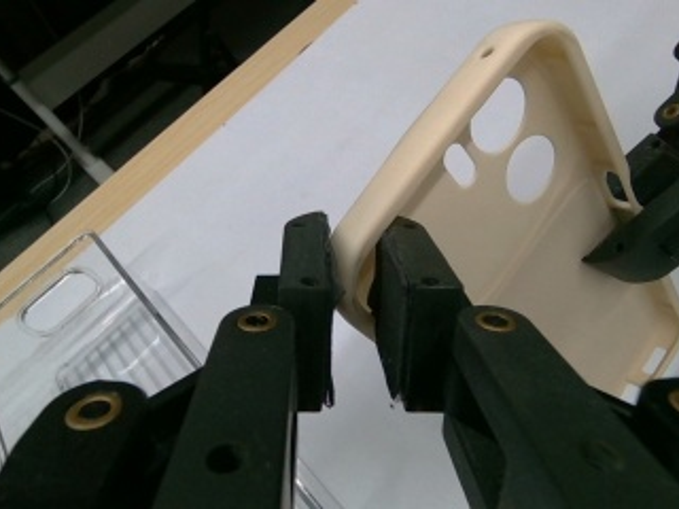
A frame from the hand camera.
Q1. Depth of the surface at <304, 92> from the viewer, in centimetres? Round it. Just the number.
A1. 43

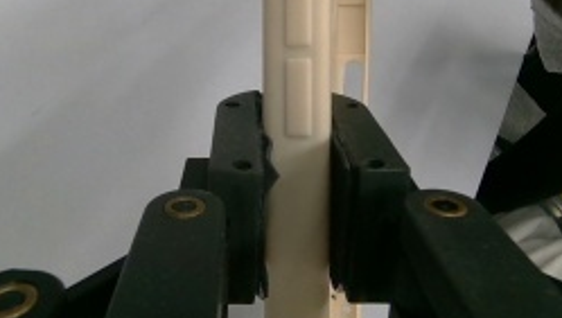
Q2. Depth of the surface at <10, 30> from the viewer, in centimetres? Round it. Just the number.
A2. 18

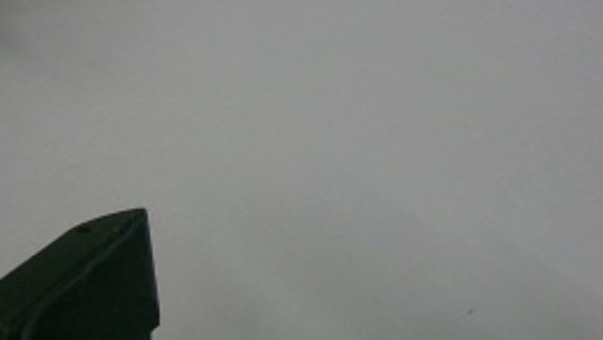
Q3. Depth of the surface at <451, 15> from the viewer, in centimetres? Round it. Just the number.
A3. 24

